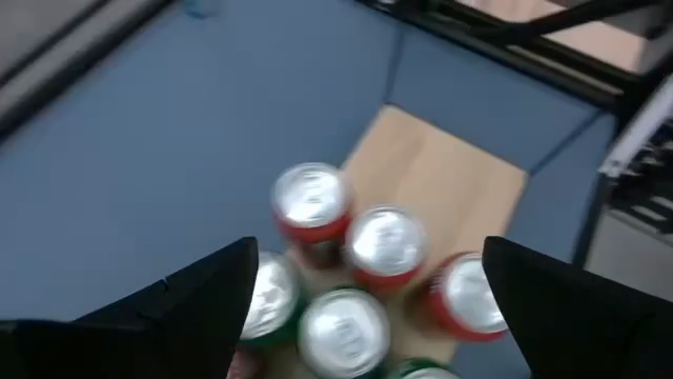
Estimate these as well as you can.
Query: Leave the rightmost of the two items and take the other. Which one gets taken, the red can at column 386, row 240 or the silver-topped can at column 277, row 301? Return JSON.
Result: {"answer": "the silver-topped can"}
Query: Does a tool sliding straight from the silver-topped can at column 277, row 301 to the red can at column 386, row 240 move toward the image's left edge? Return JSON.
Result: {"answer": "no"}
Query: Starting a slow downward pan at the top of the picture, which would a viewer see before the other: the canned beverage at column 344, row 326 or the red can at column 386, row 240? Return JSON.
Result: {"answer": "the red can"}
